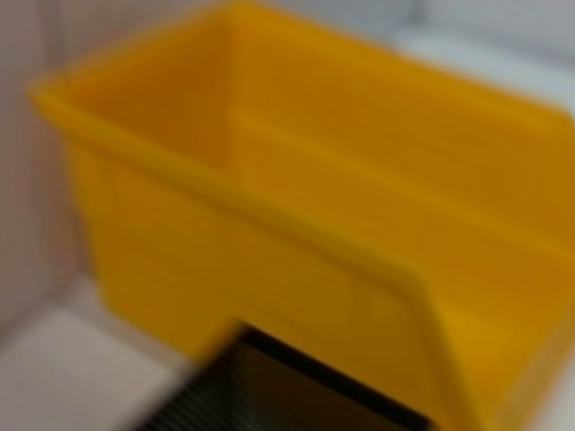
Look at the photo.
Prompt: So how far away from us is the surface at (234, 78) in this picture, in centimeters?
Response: About 48.4 centimeters

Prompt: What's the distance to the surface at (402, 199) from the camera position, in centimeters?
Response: About 45.5 centimeters

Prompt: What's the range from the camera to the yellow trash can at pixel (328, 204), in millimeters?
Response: About 484 millimeters

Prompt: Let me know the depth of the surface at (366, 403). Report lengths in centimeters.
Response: About 27.3 centimeters

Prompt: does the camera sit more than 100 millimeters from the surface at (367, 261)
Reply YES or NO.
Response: YES

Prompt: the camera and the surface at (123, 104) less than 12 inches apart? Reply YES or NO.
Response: NO

